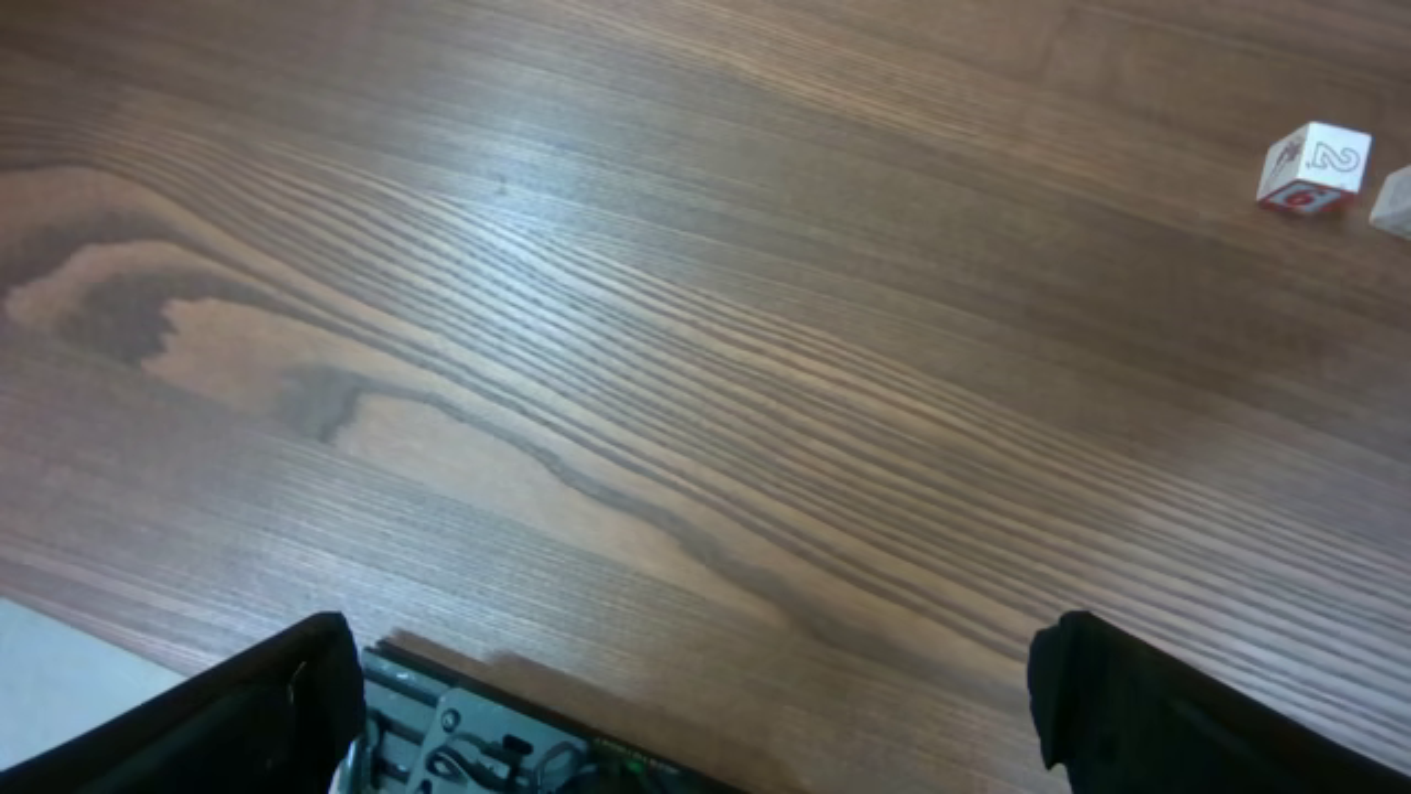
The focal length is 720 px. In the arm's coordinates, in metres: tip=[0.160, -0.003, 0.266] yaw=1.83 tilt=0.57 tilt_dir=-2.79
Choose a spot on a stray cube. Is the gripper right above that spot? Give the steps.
Stray cube: at (1315, 164)
Where the gripper would land: (738, 525)
Gap right in the image ≈ 0.281 m
Gap up in the image ≈ 0.178 m
Image right, in the arm's axes = (cos(yaw), sin(yaw)) = (cos(1.83), sin(1.83)) = (-0.256, 0.967)
Image up, in the arm's axes = (-sin(yaw), cos(yaw)) = (-0.967, -0.256)
Move = gap right × image right + gap up × image up = 0.281 × (-0.256, 0.967) + 0.178 × (-0.967, -0.256) = (-0.244, 0.226) m
Target = tip + move = (0.160, -0.003) + (-0.244, 0.226) = (-0.084, 0.223) m
Distance to move = √((-0.244)² + 0.226²) = 0.333 m
Lined up (within 0.02 m)? 0.333 ≥ 0.02, so no
